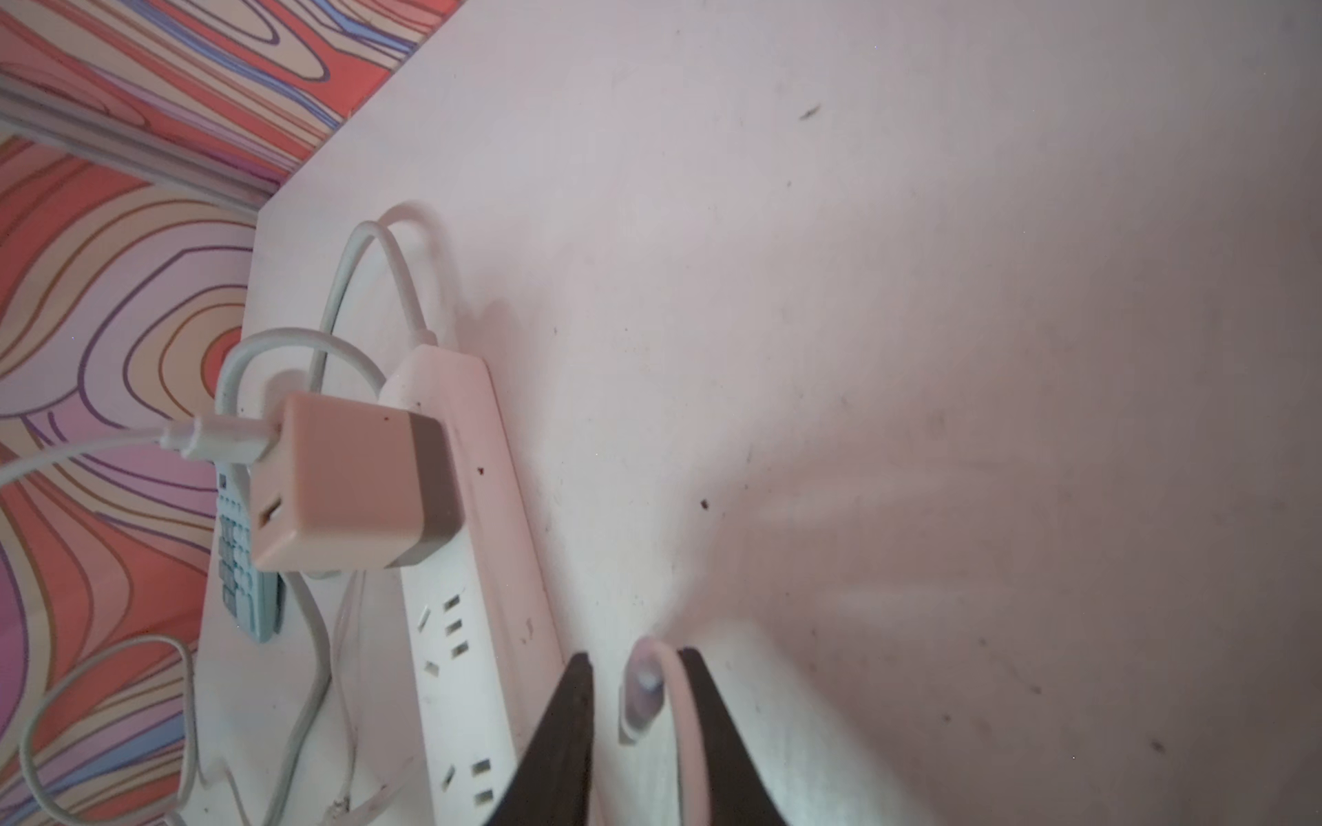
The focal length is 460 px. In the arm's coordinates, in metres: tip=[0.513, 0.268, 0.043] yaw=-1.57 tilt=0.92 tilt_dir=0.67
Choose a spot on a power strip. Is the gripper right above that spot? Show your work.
Power strip: at (489, 658)
Going straight down, the gripper lands at: (706, 649)
Error right in the image ≈ -0.057 m
Error up in the image ≈ -0.008 m
Image right, in the arm's axes = (cos(yaw), sin(yaw)) = (cos(-1.57), sin(-1.57)) = (0.001, -1.000)
Image up, in the arm's axes = (-sin(yaw), cos(yaw)) = (1.000, 0.001)
Move = error right * image right + error up * image up = -0.057 * (0.001, -1.000) + (-0.008) * (1.000, 0.001) = (-0.008, 0.057) m
New position = tip + move = (0.513, 0.268) + (-0.008, 0.057) = (0.505, 0.325) m
Distance to move = sqrt((-0.008)^2 + 0.057^2) = 0.058 m
Lined up (within 0.02 m)? 0.058 >= 0.02, so no
